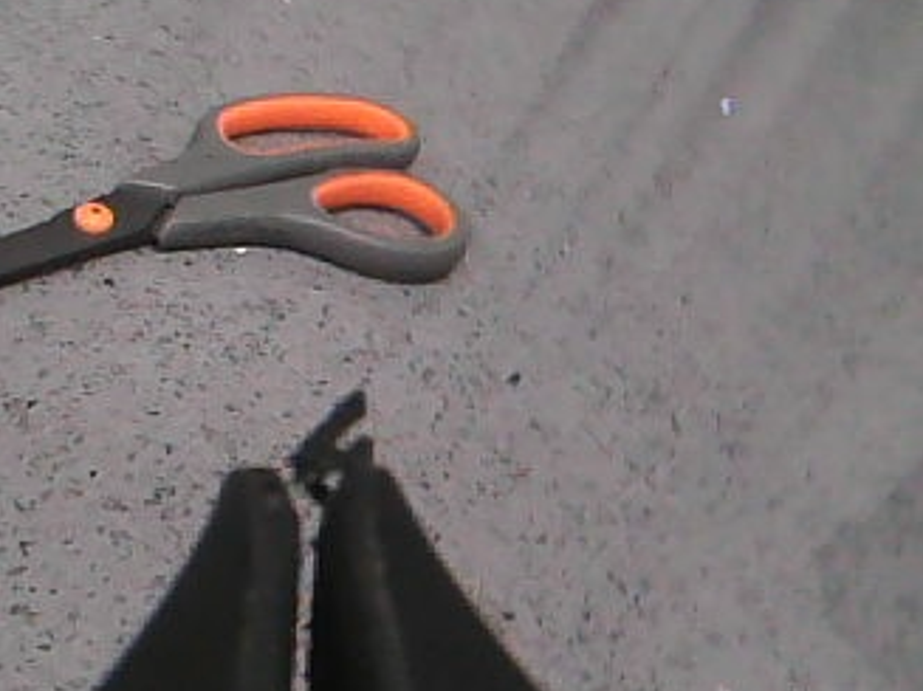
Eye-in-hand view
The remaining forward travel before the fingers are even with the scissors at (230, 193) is 25 cm.
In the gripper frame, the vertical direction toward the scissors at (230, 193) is down.
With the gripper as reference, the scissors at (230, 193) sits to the left.
